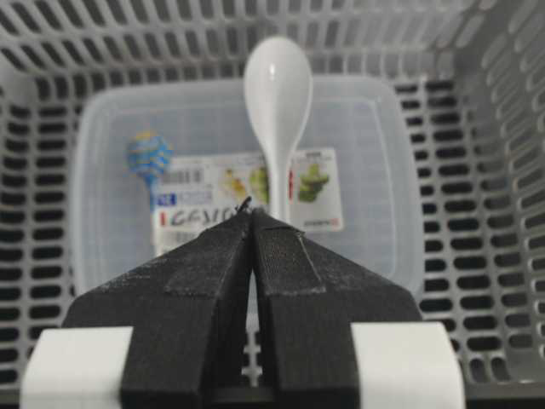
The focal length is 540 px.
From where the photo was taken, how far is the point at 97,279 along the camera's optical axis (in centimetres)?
31.8

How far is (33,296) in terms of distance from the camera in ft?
1.294

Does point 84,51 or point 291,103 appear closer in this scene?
point 291,103

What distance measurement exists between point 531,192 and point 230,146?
0.213 m

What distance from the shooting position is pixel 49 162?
0.428 meters

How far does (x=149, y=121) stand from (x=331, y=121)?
0.117 m

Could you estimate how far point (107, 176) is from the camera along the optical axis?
0.336m

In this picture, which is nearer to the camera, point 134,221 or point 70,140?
point 134,221

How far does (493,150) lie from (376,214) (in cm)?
14.9

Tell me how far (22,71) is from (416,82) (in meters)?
0.317

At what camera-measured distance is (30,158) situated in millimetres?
422

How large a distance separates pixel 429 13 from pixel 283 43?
0.449ft

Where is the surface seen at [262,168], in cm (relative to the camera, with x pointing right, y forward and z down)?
(0.0, 33.6, -2.0)

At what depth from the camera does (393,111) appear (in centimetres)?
34.8

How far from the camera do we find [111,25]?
390 millimetres

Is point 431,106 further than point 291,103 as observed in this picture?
Yes

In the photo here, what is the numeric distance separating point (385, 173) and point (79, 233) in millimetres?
190

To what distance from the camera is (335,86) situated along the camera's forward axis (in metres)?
0.354

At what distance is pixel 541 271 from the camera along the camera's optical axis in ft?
1.209

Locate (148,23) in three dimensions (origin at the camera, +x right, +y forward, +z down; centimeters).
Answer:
(-8.2, 39.1, -12.8)

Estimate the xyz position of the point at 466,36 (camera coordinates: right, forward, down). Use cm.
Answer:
(16.2, 42.8, -13.1)
